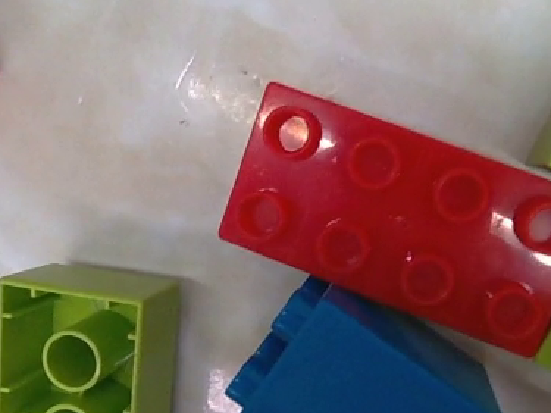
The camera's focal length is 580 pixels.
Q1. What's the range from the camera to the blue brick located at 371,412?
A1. Maybe 97 mm.

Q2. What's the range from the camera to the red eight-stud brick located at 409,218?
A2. Maybe 104 mm.

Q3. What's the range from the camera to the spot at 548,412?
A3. Maybe 119 mm.

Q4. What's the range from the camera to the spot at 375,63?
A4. Maybe 122 mm.

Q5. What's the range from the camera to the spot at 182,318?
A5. Maybe 136 mm.

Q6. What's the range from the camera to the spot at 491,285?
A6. Maybe 100 mm.

